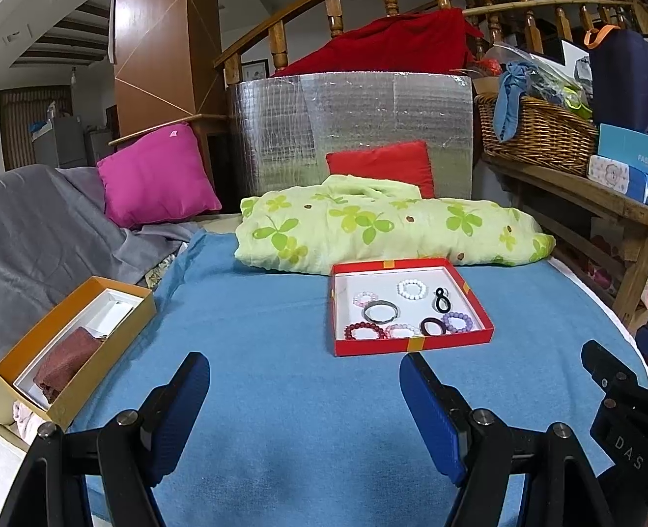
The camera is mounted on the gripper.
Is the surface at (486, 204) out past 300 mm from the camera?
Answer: yes
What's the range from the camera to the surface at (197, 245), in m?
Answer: Close to 0.789 m.
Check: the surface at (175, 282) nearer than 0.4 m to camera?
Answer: no
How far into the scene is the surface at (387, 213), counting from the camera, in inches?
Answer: I'd say 26.9 in.
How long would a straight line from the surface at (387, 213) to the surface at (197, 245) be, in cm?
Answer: ~51.4 cm
